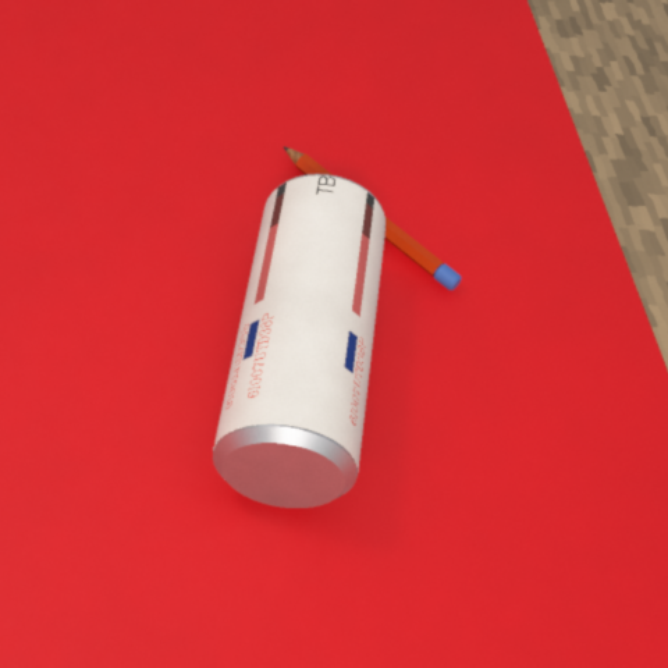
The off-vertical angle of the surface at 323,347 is 80 deg.
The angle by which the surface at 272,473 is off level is 90 deg.
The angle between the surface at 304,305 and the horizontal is 11 deg.
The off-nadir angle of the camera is 39 deg.
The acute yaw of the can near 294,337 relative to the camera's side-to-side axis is 84 deg.
